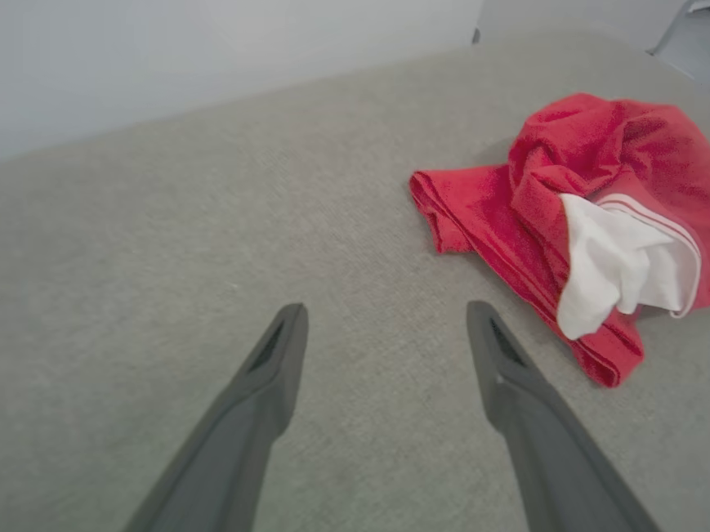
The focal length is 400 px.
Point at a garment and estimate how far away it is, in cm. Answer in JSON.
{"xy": [599, 221], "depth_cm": 21.8}
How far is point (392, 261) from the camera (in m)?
0.25
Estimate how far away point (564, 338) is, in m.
0.24
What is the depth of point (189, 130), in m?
0.31
